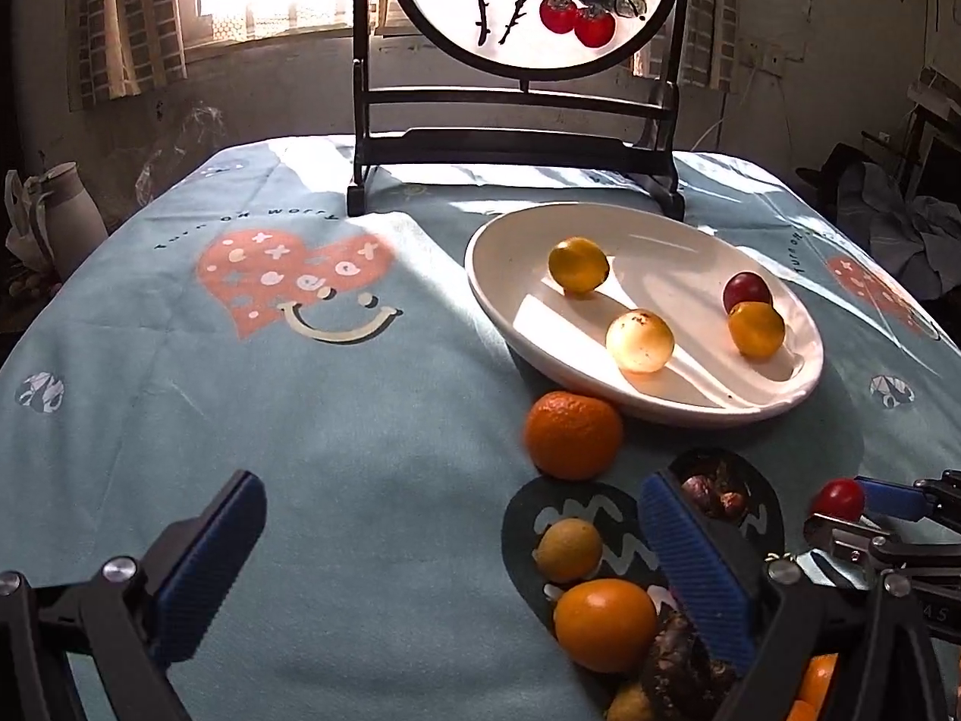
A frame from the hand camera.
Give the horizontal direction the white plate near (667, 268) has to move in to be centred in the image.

left

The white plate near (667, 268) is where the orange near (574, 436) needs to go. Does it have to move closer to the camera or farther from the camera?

farther

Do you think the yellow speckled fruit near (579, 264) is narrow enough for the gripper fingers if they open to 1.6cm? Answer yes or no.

no

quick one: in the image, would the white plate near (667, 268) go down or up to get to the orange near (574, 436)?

down

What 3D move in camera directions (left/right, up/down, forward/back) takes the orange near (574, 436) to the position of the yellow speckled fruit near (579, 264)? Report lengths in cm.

right: 3.1 / up: 9.1 / forward: 10.2

